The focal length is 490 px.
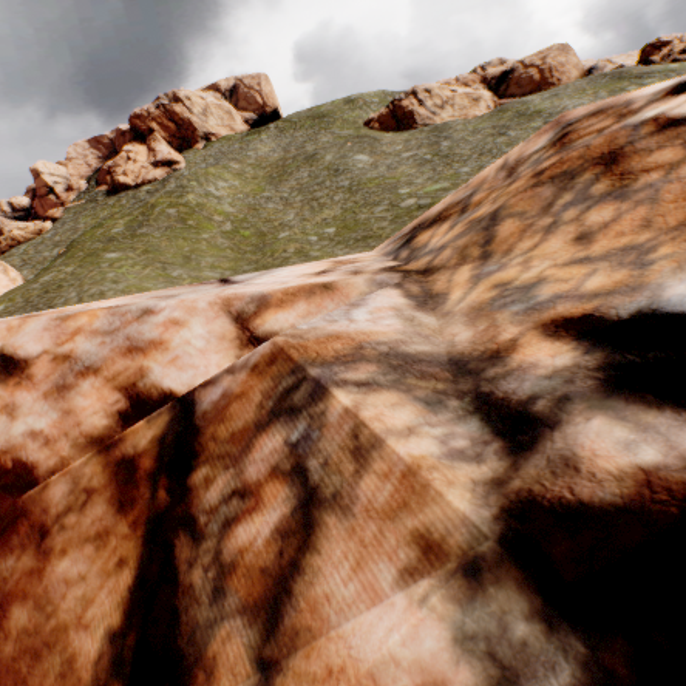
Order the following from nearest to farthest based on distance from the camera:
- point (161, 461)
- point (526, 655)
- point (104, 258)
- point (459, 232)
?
1. point (526, 655)
2. point (161, 461)
3. point (459, 232)
4. point (104, 258)

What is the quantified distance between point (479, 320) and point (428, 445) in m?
1.19

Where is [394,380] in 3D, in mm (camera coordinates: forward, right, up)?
(3014, 291, -207)

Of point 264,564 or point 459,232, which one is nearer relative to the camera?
point 264,564

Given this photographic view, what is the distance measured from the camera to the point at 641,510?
6.67 ft

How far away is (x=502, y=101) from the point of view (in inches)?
2198

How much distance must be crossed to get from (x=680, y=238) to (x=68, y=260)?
34.6 m

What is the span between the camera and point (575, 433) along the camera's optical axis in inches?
93.4

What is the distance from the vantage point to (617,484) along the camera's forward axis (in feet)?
7.01

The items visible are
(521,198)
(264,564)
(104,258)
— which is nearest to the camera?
(264,564)

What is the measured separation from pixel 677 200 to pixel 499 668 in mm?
2862

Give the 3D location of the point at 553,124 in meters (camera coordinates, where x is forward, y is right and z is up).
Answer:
(5.68, 2.39, 2.52)

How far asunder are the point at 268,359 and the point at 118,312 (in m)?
2.00

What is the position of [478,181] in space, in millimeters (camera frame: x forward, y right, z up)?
(5797, 1562, 1913)

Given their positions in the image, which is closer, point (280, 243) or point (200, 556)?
point (200, 556)

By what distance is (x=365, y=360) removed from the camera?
10.4 ft

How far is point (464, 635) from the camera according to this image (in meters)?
2.09

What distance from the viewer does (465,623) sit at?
210 centimetres

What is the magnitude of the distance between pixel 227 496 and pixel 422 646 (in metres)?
1.31

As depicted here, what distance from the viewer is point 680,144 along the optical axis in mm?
3676

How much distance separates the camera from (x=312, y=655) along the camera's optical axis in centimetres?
233

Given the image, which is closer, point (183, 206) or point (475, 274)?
point (475, 274)

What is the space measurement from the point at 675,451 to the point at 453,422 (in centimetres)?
95
